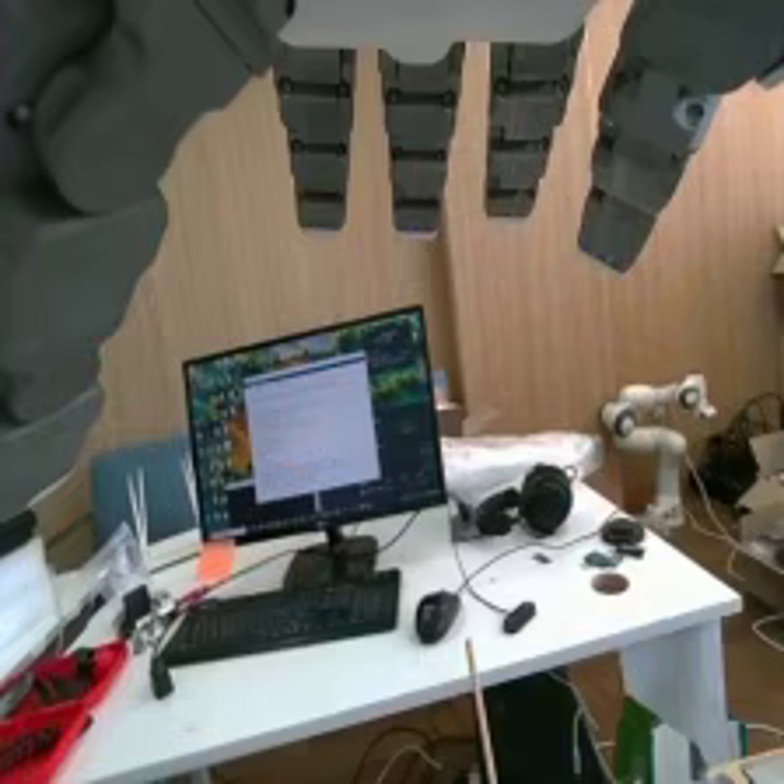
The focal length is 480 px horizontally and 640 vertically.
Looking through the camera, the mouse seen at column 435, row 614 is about 780 millimetres away.
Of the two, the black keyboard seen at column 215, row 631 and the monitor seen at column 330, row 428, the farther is the monitor.
